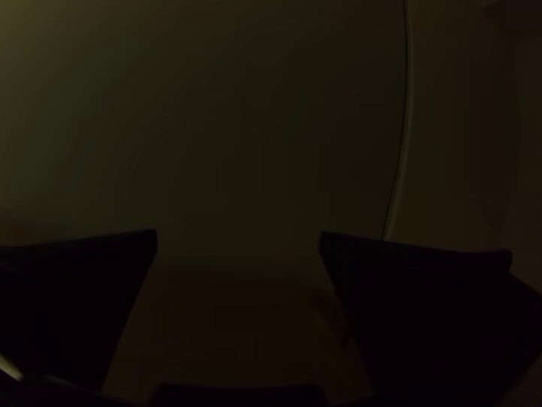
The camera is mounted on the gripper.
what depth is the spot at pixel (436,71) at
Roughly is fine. Around 23 in
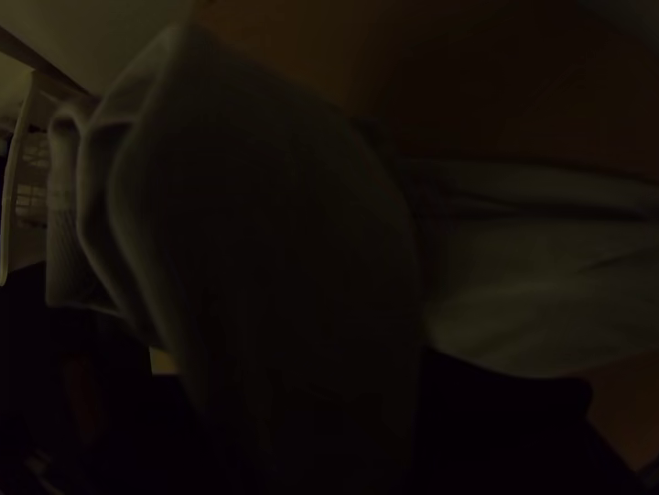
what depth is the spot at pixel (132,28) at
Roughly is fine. Around 12 in
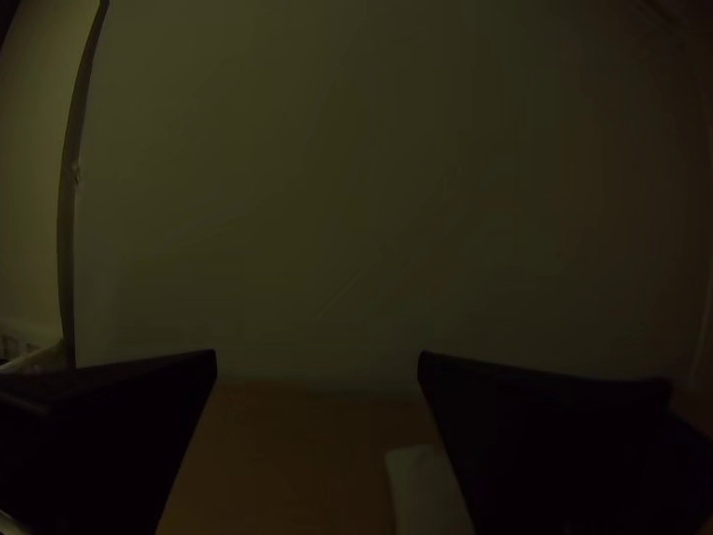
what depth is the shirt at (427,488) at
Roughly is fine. Around 13 in
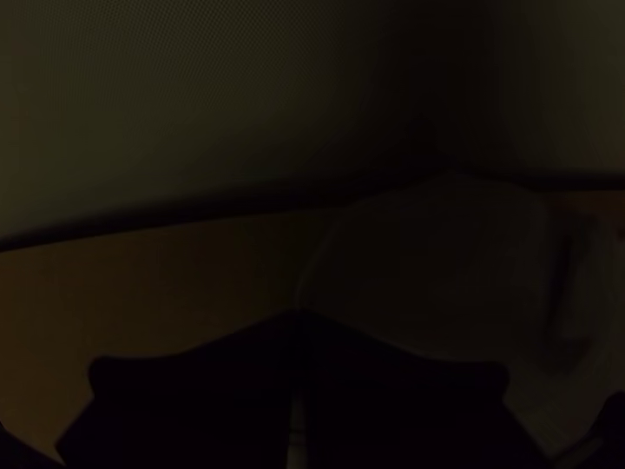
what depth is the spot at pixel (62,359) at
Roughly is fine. Around 4 in
